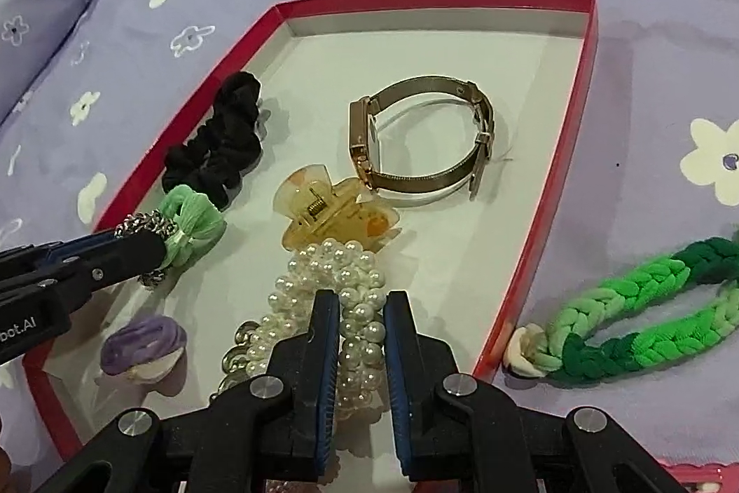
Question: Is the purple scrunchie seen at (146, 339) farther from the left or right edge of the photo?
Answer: right

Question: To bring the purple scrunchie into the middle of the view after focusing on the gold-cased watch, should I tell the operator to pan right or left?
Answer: left

